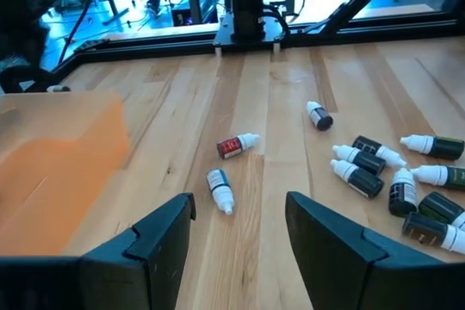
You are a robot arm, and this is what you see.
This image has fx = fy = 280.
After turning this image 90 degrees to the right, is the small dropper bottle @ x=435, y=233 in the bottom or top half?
bottom
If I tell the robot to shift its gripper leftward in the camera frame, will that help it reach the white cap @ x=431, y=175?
no
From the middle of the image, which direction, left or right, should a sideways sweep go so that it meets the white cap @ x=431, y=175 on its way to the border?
right
